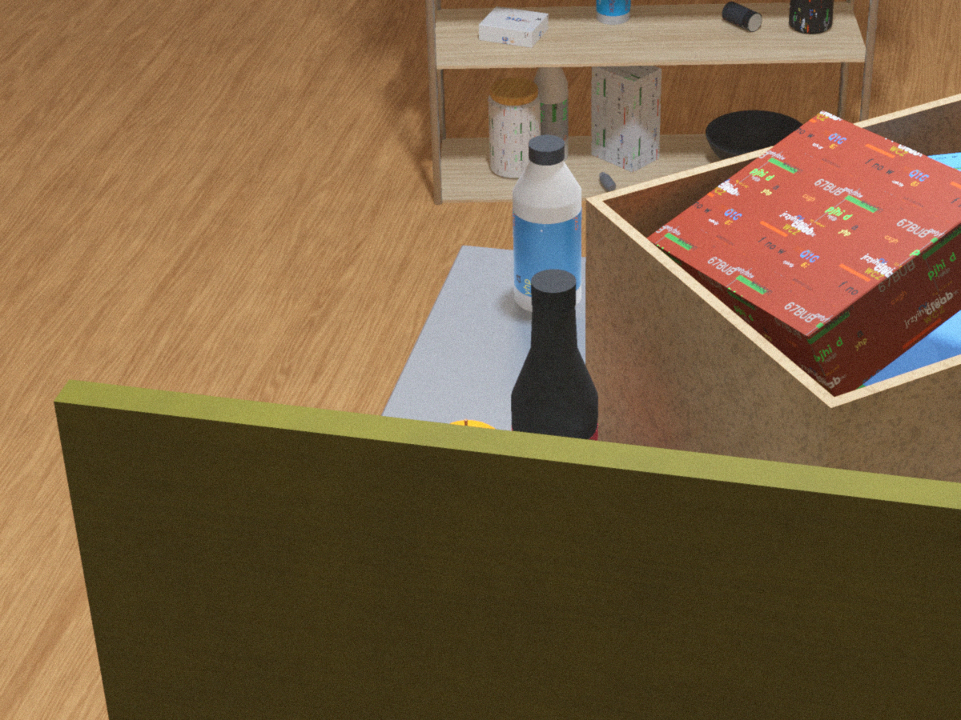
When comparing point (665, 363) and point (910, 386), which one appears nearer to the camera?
point (910, 386)

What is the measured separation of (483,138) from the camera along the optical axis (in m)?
3.552

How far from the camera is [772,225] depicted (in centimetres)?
140.4

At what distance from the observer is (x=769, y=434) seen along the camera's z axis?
51.62 inches

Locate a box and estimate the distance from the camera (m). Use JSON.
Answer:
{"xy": [830, 249], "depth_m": 1.352}

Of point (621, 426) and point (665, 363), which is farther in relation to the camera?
point (621, 426)

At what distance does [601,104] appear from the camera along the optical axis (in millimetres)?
3420

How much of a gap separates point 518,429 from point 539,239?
34.4 centimetres

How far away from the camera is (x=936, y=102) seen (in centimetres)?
157.0

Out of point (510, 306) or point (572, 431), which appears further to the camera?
point (510, 306)

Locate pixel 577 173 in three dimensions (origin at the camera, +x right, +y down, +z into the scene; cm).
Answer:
(16.3, -31.6, 343.8)

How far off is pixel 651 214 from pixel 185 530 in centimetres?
55.0

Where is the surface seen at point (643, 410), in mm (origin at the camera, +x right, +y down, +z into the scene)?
(118, 37, 1468)

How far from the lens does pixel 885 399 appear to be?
125.3cm

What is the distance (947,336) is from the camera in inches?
57.16

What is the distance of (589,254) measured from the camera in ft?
4.850

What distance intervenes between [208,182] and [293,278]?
1.198ft
